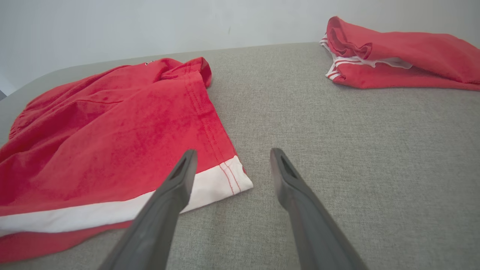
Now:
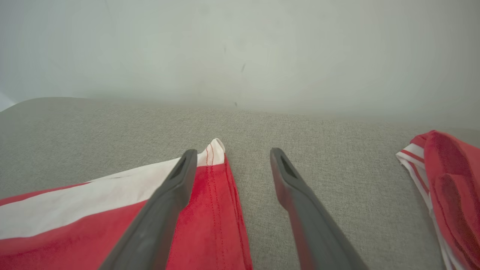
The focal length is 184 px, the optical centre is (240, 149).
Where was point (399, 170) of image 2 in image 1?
[319, 46]
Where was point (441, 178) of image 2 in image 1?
[331, 33]
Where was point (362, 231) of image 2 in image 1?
[296, 60]
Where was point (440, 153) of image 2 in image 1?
[332, 25]
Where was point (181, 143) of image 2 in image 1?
[193, 54]
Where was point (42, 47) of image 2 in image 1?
[60, 19]
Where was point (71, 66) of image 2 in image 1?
[85, 35]
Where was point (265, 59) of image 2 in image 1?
[243, 15]
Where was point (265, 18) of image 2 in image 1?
out of view
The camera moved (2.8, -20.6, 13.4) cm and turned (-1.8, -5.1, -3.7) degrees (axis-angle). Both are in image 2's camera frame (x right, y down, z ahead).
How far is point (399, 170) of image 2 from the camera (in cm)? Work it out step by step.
In image 1: (319, 46)
Lens distortion: small
Without the rotation = (319, 46) rotated by (1.8, 5.1, 3.7) degrees = (348, 40)
Disparity in y = 40 - 170 = -130 px
Pixels from centre = 40 - 149 = -109 px
Depth = (focal length * move down - pixels from centre * move ahead) / disparity = (184 * (-20.6) - (-109) * 13.4) / (-130) = (-3790.4 - (-1460.6)) / (-130) = -2329.8 / (-130) = 17.9 cm
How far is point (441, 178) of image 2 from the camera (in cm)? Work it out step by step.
In image 1: (331, 33)
Lens distortion: too large to triangulate
Depth ~ 13.4 cm
